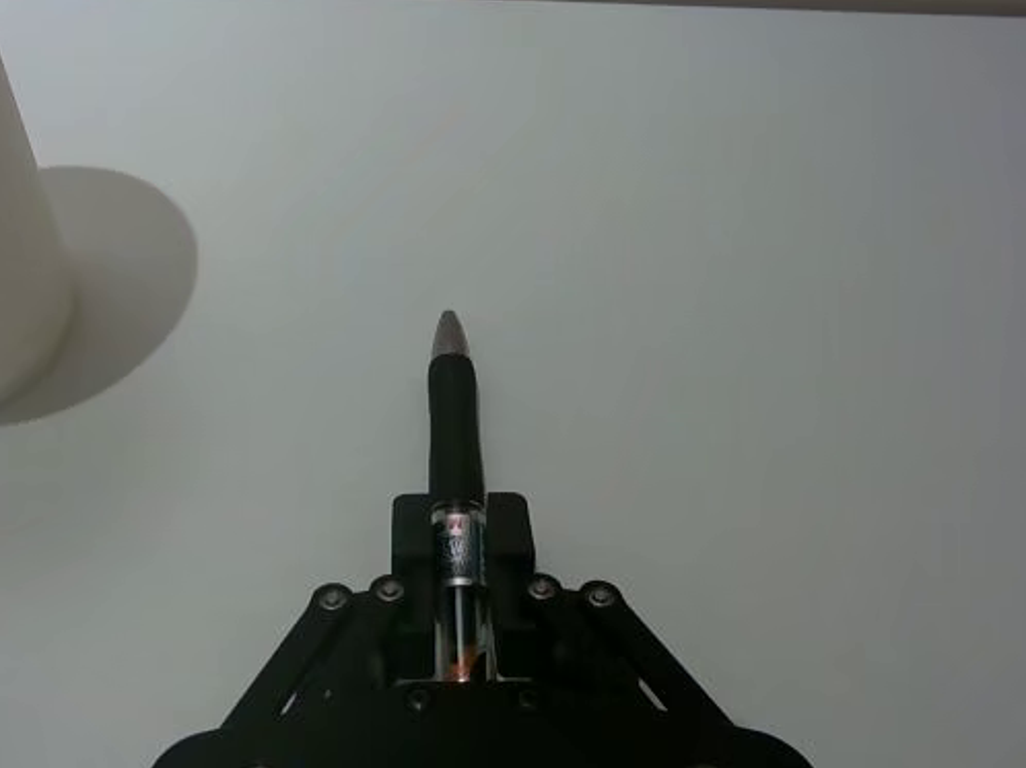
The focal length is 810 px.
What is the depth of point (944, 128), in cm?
26.7
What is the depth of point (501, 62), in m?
0.285
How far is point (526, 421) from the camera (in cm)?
19.9
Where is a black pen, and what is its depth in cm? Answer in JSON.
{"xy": [452, 379], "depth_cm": 19.3}
